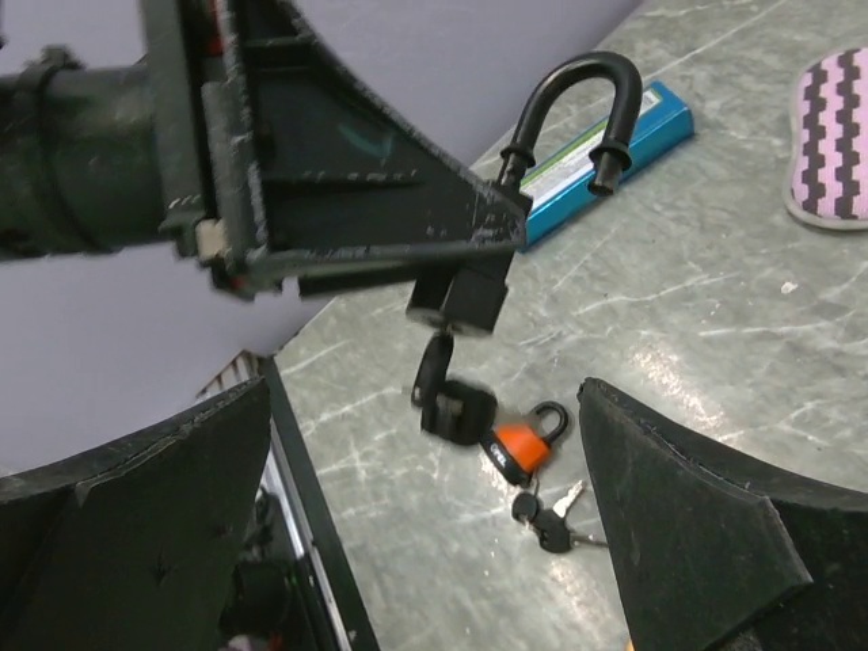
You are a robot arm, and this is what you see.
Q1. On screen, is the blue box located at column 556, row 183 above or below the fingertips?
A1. Above.

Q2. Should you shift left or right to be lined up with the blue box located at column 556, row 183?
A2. Right.

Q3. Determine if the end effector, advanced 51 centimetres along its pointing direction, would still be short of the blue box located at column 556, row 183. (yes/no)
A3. No.

